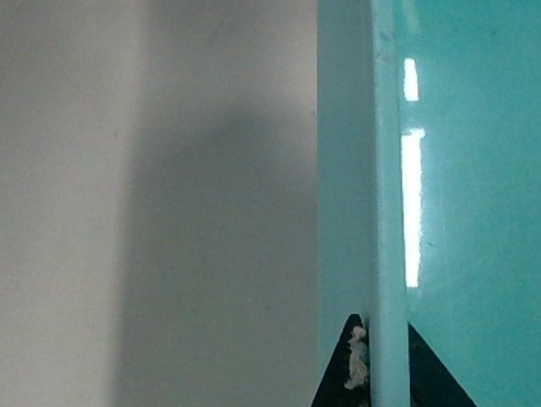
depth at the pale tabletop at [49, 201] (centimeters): 29.0
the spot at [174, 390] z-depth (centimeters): 25.9
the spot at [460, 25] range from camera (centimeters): 19.6
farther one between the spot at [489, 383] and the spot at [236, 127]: spot at [236, 127]
